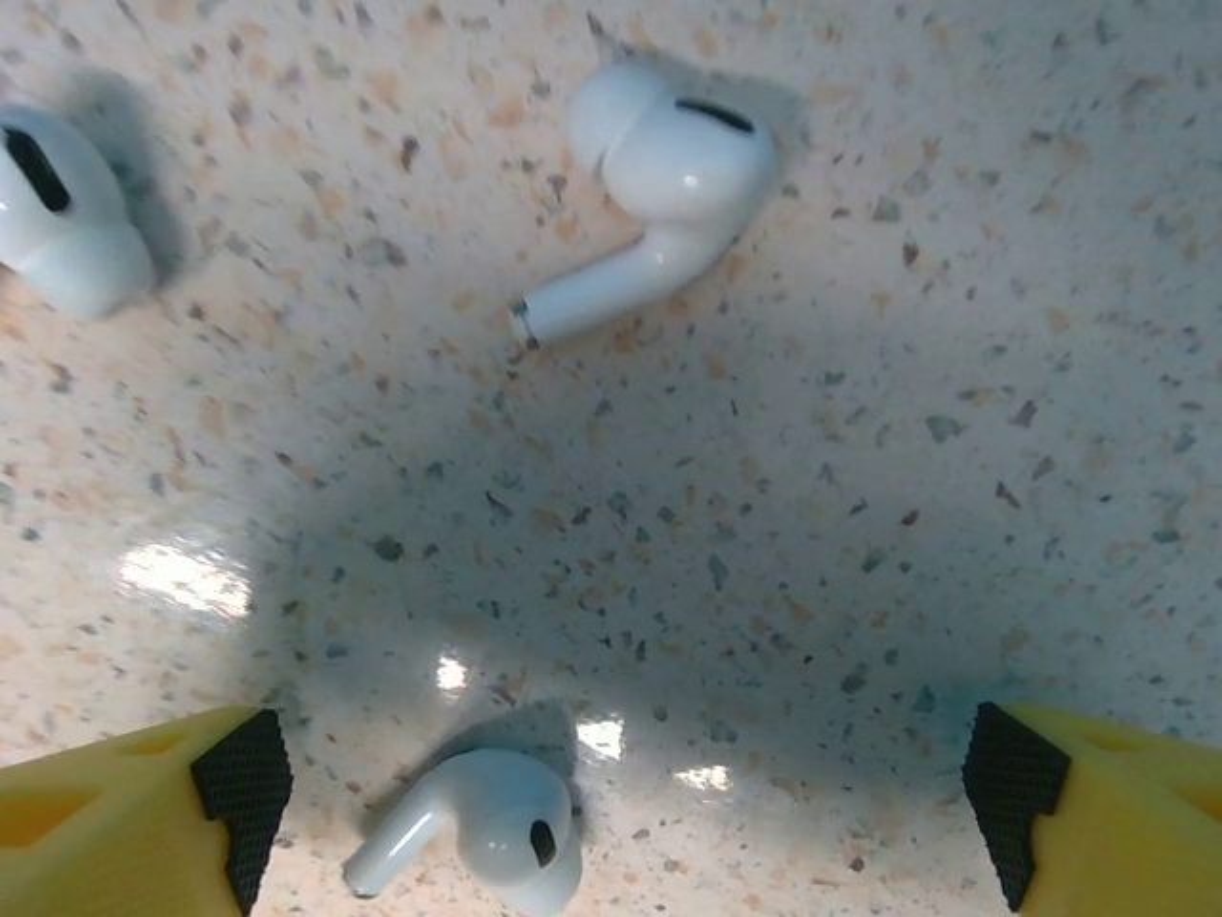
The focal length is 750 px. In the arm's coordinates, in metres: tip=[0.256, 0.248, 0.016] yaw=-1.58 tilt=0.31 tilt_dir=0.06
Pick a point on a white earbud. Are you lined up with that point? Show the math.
White earbud: pixel (478, 831)
Where the gripper would land: (625, 719)
Error right in the picture ~ -0.018 m
Error up in the picture ~ -0.010 m
Picture right, in the arm's axes = (cos(yaw), sin(yaw)) = (cos(-1.58), sin(-1.58)) = (-0.009, -1.000)
Picture up, in the arm's axes = (-sin(yaw), cos(yaw)) = (1.000, -0.009)
Move = error right * picture right + error up * picture up = -0.018 * (-0.009, -1.000) + (-0.010) * (1.000, -0.009) = (-0.010, 0.018) m
Goal = tip + move = (0.256, 0.248) + (-0.010, 0.018) = (0.246, 0.266) m
Length of the move = sqrt((-0.010)**2 + 0.018**2) = 0.021 m
Lined up (within 0.02 m)? 0.021 >= 0.02, so no
